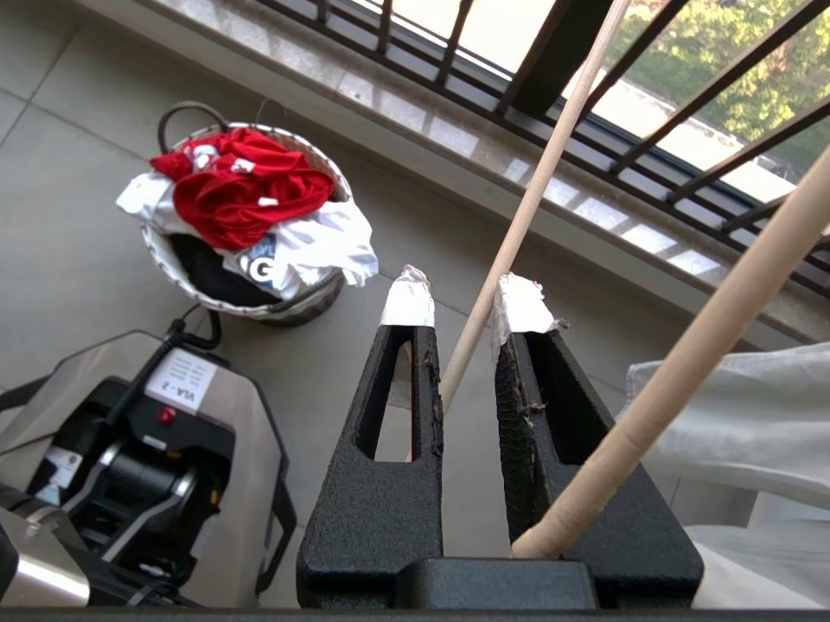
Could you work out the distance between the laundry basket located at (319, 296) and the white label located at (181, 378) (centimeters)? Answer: 29.6 centimeters
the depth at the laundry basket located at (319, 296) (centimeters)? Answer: 102.5 centimeters
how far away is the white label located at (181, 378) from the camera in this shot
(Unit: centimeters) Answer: 103.1 centimeters
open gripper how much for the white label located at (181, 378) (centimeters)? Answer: 9.7 centimeters
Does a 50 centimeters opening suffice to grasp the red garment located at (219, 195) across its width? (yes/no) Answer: yes
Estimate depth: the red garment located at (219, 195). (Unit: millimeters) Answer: 920 millimeters
